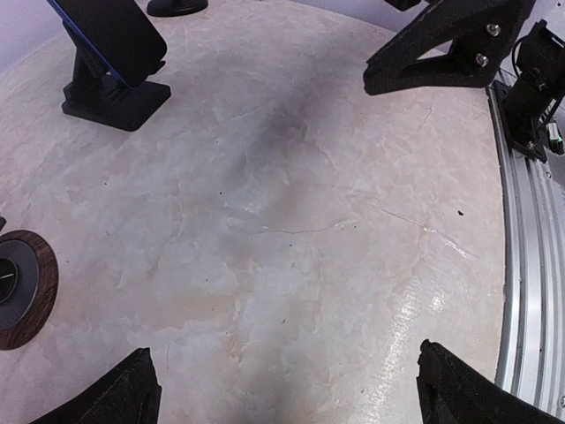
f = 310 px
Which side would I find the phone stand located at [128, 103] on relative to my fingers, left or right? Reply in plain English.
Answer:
The side of the gripper that the phone stand located at [128, 103] is on is the left.
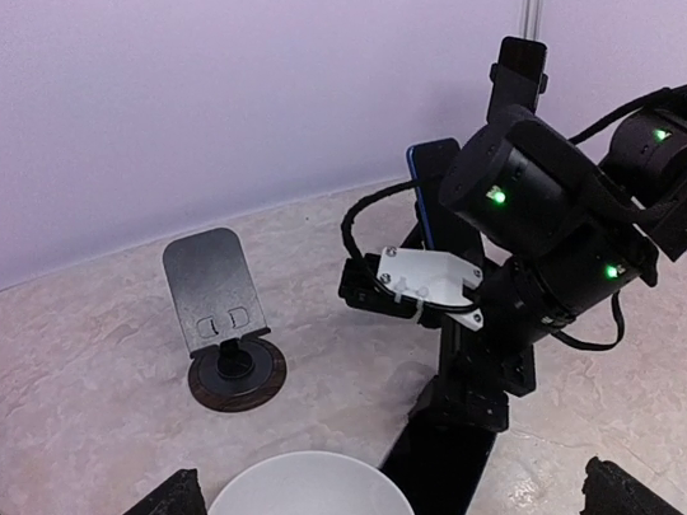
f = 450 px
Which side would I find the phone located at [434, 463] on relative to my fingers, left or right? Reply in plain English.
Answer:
The side of the gripper that the phone located at [434, 463] is on is the right.
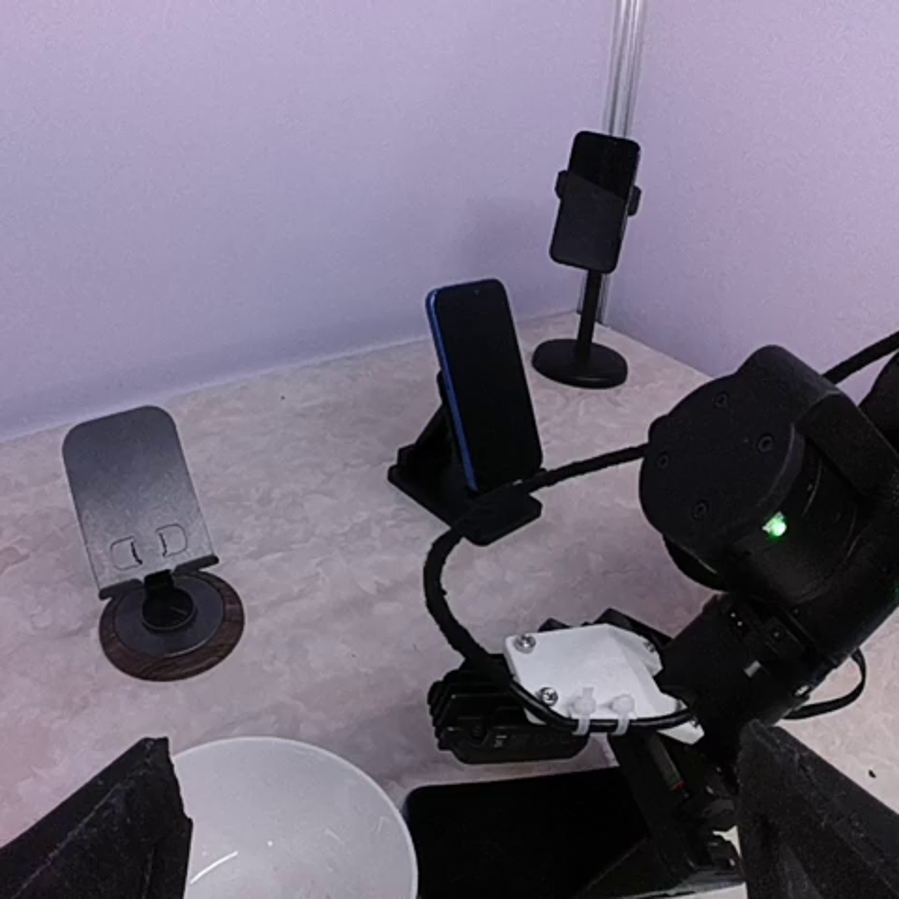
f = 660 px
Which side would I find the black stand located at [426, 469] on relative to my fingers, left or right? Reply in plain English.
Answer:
The side of the gripper that the black stand located at [426, 469] is on is the left.
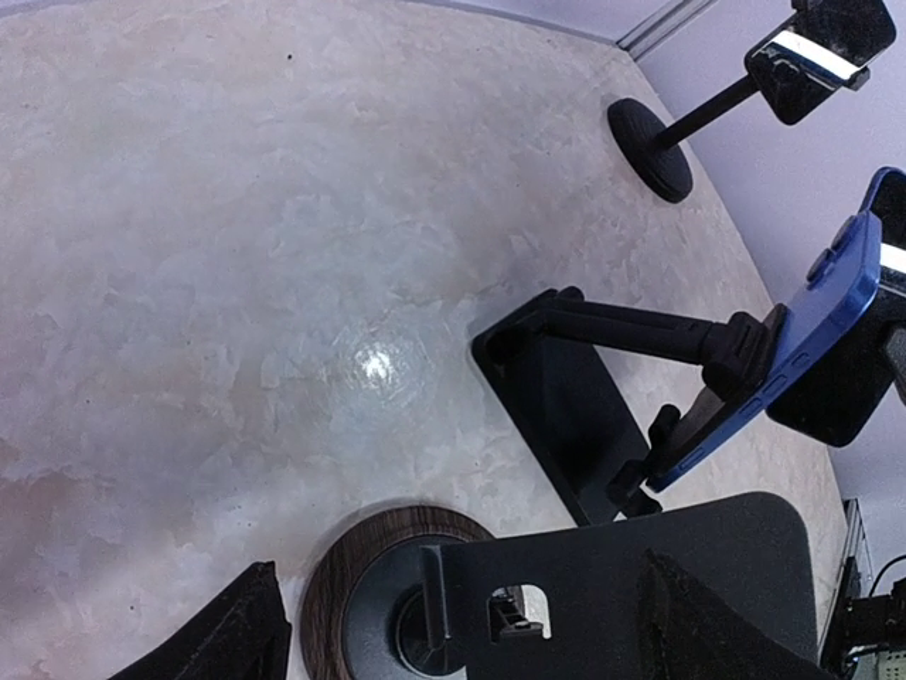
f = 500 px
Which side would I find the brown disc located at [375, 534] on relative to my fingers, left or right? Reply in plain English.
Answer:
The side of the gripper that the brown disc located at [375, 534] is on is the left.
